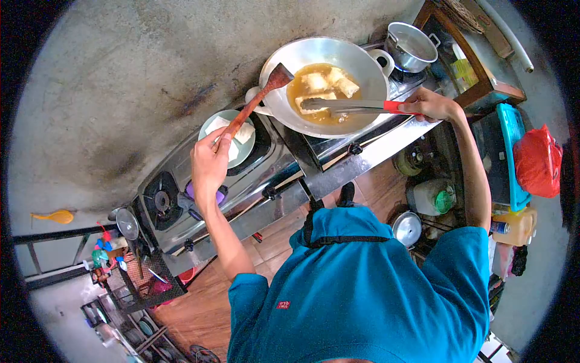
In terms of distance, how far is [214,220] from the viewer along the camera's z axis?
11.95 inches

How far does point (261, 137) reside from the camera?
0.605 meters

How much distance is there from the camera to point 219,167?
292 mm

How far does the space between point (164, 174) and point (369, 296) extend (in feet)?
2.632

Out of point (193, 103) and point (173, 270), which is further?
point (173, 270)

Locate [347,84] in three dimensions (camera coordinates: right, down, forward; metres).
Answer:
(0.184, -0.332, 0.529)

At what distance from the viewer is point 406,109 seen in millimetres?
294

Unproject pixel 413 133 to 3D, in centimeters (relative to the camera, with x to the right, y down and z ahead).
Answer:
(54.4, -22.6, 67.7)

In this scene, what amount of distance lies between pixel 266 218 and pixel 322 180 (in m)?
0.261

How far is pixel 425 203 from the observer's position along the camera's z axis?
110.5cm

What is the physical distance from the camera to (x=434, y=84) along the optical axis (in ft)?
1.855

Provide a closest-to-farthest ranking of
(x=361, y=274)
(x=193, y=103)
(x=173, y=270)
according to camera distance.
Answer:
(x=361, y=274)
(x=193, y=103)
(x=173, y=270)

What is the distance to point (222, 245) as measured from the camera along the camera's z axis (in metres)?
0.328

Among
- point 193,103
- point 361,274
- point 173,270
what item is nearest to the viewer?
point 361,274

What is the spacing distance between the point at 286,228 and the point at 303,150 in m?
0.911

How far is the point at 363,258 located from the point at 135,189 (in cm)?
100.1

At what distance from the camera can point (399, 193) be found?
1.349m

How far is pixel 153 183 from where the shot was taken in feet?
2.141

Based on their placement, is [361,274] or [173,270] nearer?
[361,274]

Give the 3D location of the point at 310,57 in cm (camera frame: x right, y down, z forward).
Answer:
(6.2, -41.5, 49.9)

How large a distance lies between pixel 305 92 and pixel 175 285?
1099 millimetres

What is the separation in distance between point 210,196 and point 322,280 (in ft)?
0.776
